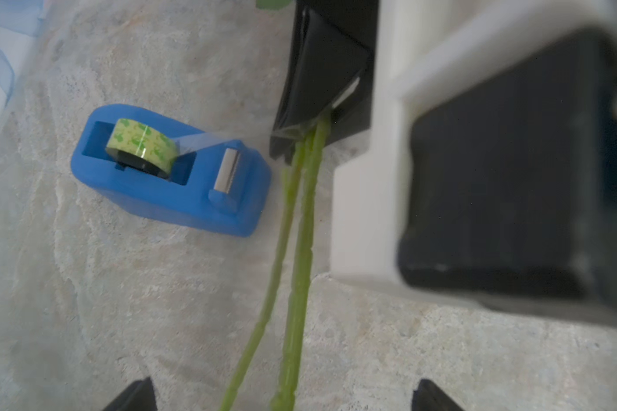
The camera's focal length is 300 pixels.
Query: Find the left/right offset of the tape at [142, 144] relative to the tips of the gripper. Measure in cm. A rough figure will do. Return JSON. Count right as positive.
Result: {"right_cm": -8}
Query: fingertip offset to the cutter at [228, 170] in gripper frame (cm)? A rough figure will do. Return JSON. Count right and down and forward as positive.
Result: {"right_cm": -3, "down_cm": -4, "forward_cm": 10}
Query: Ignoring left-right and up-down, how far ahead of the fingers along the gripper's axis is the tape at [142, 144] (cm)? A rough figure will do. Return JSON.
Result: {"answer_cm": 11}
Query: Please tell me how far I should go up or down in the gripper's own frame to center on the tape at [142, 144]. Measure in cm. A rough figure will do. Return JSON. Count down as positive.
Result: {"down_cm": -5}
